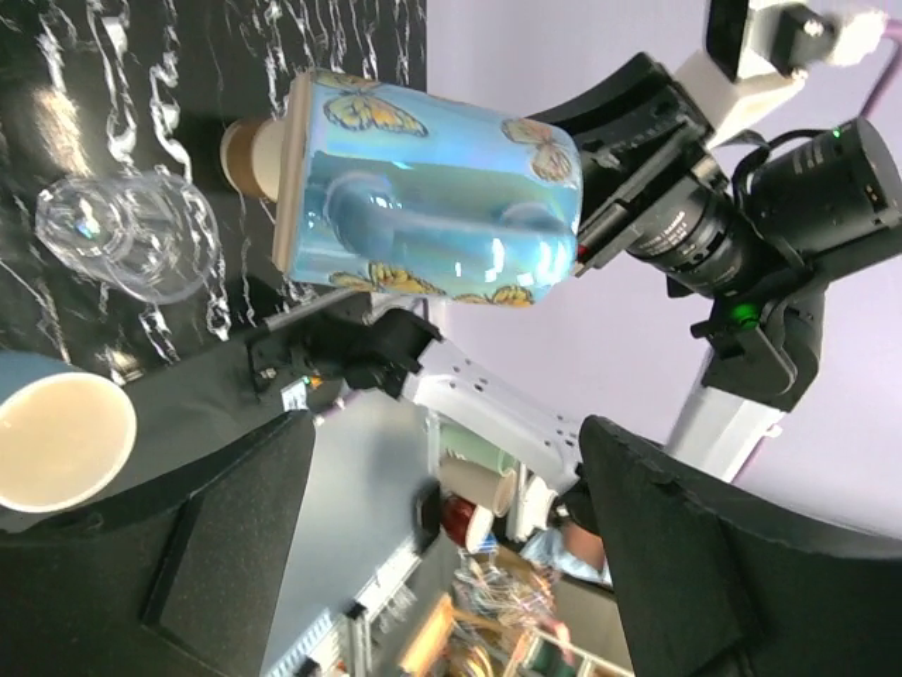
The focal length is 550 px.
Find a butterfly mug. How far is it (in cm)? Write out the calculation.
Location: (415, 191)
Endpoints: (282, 172), (578, 212)
Size in the image = sqrt((578 - 282)**2 + (212 - 172)**2) = 299 px
Physical size ~ 10.7 cm
Depth = focal length * physical size / size in the image = 550 * 10.7 / 299 = 19.7 cm
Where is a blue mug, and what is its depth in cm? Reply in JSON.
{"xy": [66, 419], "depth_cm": 31.2}
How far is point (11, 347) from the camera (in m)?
0.371
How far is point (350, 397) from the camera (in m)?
0.724
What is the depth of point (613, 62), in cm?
66.5
